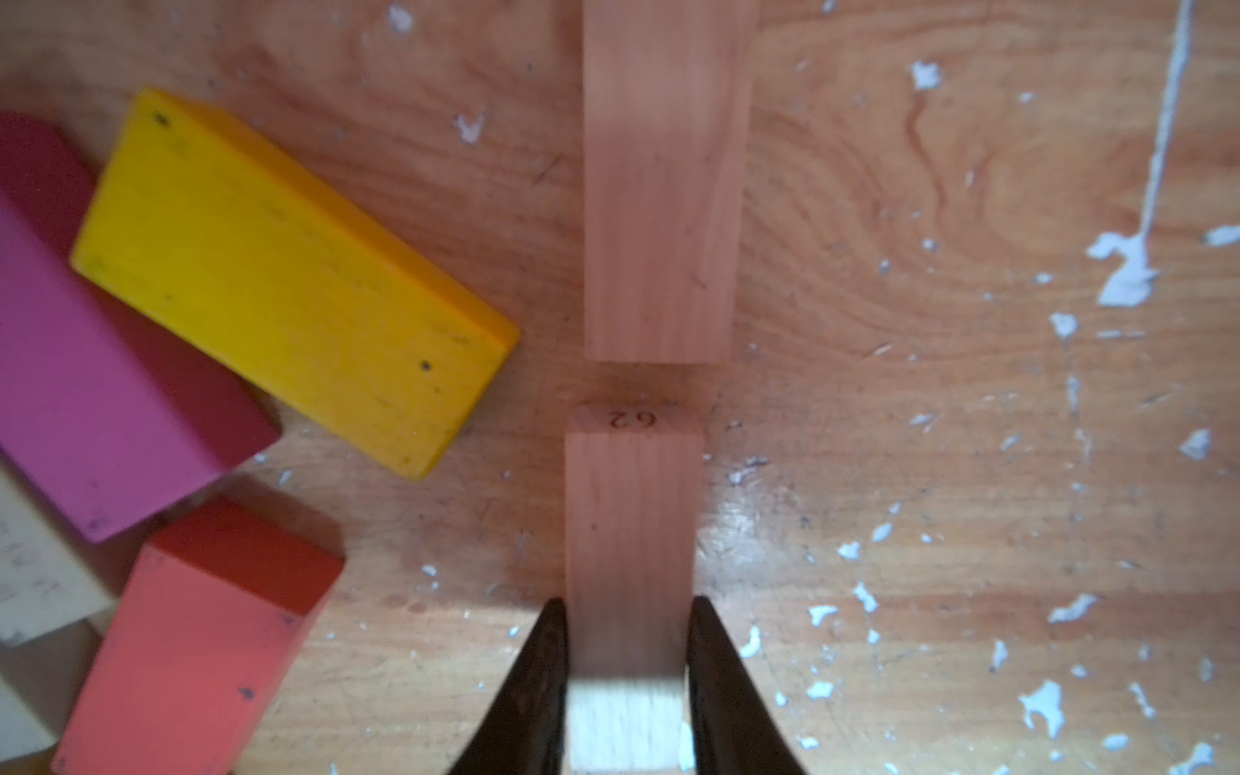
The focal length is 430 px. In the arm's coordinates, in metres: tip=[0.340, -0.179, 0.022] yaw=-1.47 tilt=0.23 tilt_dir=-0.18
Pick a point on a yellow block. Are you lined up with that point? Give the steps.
Yellow block: at (288, 281)
Spot straight below the gripper: (628, 619)
Offset right in the image ≈ -0.053 m
Offset up in the image ≈ 0.069 m
Image right, in the arm's axes = (cos(yaw), sin(yaw)) = (cos(-1.47), sin(-1.47)) = (0.101, -0.995)
Image up, in the arm's axes = (-sin(yaw), cos(yaw)) = (0.995, 0.101)
Move = offset right × image right + offset up × image up = -0.053 × (0.101, -0.995) + 0.069 × (0.995, 0.101) = (0.063, 0.060) m
Target = tip + move = (0.340, -0.179) + (0.063, 0.060) = (0.403, -0.119) m
Distance to move = √(0.063² + 0.060²) = 0.087 m
Lined up (within 0.02 m)? 0.087 ≥ 0.02, so no
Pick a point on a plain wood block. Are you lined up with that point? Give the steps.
Plain wood block: at (630, 524)
Spot straight below the gripper: (628, 619)
Offset right in the image ≈ 0.000 m
Offset up in the image ≈ 0.027 m
Image right, in the arm's axes = (cos(yaw), sin(yaw)) = (cos(-1.47), sin(-1.47)) = (0.101, -0.995)
Image up, in the arm's axes = (-sin(yaw), cos(yaw)) = (0.995, 0.101)
Move = offset right × image right + offset up × image up = 0.000 × (0.101, -0.995) + 0.027 × (0.995, 0.101) = (0.027, 0.003) m
Target = tip + move = (0.340, -0.179) + (0.027, 0.003) = (0.367, -0.176) m
Distance to move = √(0.027² + 0.003²) = 0.027 m
Lined up (within 0.02 m)? 0.027 ≥ 0.02, so no
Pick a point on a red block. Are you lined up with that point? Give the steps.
Red block: at (194, 644)
Spot straight below the gripper: (628, 619)
Offset right in the image ≈ -0.083 m
Offset up in the image ≈ 0.006 m (measured parallel to the ground, though from here the point appears below the landing spot)
Image right, in the arm's axes = (cos(yaw), sin(yaw)) = (cos(-1.47), sin(-1.47)) = (0.101, -0.995)
Image up, in the arm's axes = (-sin(yaw), cos(yaw)) = (0.995, 0.101)
Move = offset right × image right + offset up × image up = -0.083 × (0.101, -0.995) + 0.006 × (0.995, 0.101) = (-0.002, 0.083) m
Target = tip + move = (0.340, -0.179) + (-0.002, 0.083) = (0.338, -0.096) m
Distance to move = √((-0.002)² + 0.083²) = 0.083 m
Lined up (within 0.02 m)? 0.083 ≥ 0.02, so no
